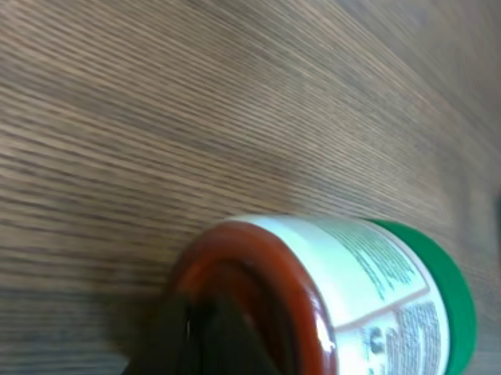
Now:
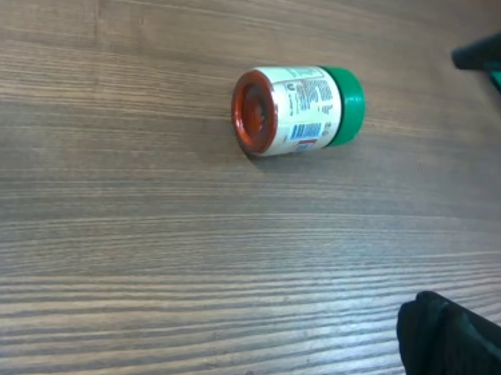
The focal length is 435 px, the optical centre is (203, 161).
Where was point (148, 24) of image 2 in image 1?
out of view
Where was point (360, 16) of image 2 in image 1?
[413, 87]
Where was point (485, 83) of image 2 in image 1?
[500, 224]
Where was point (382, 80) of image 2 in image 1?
[413, 208]
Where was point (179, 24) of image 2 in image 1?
[116, 1]
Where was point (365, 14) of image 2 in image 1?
[420, 85]
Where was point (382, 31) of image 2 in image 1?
[431, 121]
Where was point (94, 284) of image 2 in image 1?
out of view
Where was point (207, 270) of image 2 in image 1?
out of view
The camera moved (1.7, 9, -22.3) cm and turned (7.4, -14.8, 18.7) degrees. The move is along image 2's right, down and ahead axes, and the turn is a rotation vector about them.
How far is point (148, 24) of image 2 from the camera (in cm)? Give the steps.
Same point in image 1: out of view, so can't triangulate
Depth by eye ≈ 36.2 cm
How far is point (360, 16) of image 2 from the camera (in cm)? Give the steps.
Same point in image 1: (413, 87)
Lens distortion: small
Corrected for the turn = (413, 87) rotated by (-7.4, 14.8, -18.7) degrees = (531, 44)
Parallax in x = 531 − 360 = 171 px
Pixels from centre = 531 − 203 = 328 px
Depth = (focal length × move right − pixels from centre × move ahead) / parallax = (435 × 1.7 − 328 × (-22.3)) / 171 = (739.5 − (-7314.4)) / 171 = 8053.9 / 171 = 47.1 cm
